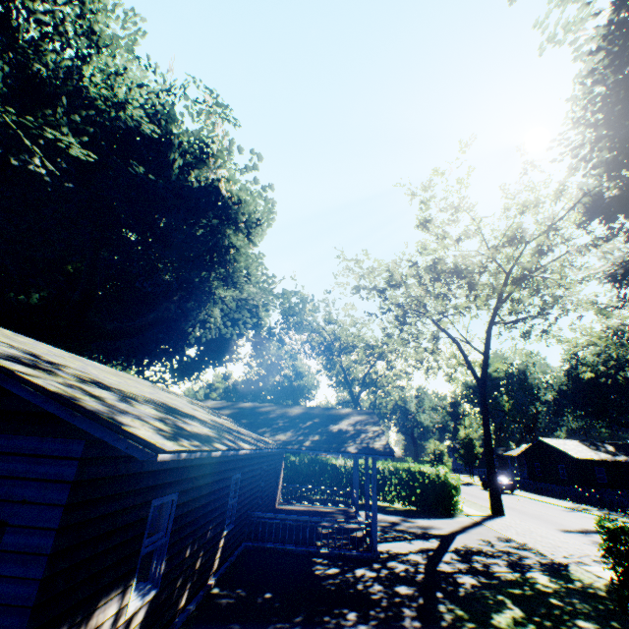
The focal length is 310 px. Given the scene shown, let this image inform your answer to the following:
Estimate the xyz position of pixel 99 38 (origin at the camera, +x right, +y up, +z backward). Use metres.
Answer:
(-10.20, 13.10, -14.95)

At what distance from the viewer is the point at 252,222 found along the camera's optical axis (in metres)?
19.2

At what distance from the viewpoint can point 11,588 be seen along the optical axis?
335 centimetres

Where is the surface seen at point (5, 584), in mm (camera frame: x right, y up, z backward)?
(-3305, -2885, -3363)

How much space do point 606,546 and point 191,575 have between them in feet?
38.4

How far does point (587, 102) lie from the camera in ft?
81.0

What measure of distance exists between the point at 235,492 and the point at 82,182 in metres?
16.2

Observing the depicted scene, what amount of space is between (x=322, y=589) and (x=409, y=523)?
11217 millimetres

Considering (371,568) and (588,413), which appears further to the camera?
(588,413)

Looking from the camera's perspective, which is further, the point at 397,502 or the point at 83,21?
the point at 397,502

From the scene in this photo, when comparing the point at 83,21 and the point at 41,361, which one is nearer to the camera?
the point at 41,361

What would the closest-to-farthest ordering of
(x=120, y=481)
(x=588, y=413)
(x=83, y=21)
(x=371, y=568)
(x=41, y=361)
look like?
(x=120, y=481) → (x=41, y=361) → (x=371, y=568) → (x=83, y=21) → (x=588, y=413)

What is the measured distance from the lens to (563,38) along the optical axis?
8117mm

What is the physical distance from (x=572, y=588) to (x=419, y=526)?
8109 mm

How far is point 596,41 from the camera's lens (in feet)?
39.3

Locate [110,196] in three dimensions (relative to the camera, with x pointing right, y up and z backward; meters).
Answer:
(-10.86, 6.31, -16.75)

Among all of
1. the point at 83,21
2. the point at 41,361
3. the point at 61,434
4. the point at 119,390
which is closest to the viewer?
the point at 61,434

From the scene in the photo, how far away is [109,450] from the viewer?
14.2 feet

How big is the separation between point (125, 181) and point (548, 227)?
25523 mm

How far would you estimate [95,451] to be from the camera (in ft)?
13.4

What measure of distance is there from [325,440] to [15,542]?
10928 millimetres

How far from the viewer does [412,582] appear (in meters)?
9.81

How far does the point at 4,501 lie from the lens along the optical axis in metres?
3.67
